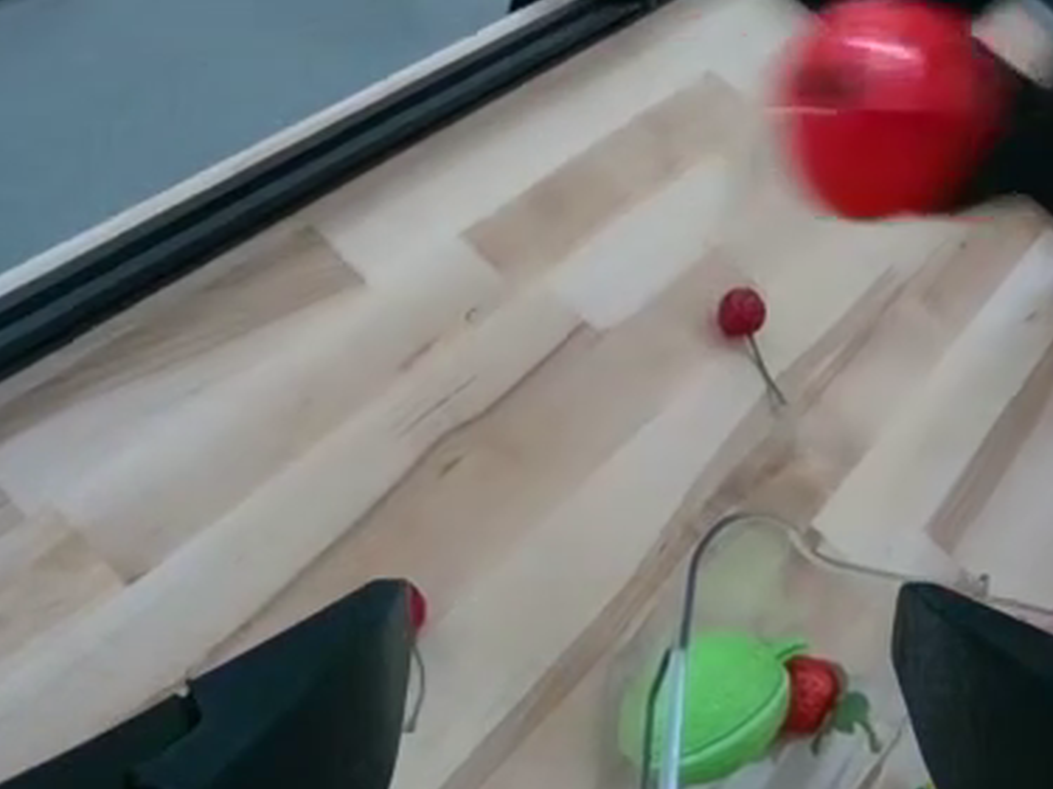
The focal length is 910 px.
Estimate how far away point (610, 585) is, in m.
0.386
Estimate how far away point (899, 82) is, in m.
0.225
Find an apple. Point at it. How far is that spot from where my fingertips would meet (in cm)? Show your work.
Where the fingertips would meet: pixel (659, 621), depth ~ 11.0 cm
Apple: pixel (888, 108), depth ~ 22.7 cm
Ahead = object depth - fingertip depth = 22.7 - 11.0 = 11.7 cm
Right of the fingertips ~ 6.9 cm
Down from the fingertips ~ -10.8 cm
Total distance = sqrt(ahead**2 + right**2 + down**2) = sqrt(11.7**2 + 6.9**2 + (-10.8)**2) = 17.4 cm
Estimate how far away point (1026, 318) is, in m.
0.541
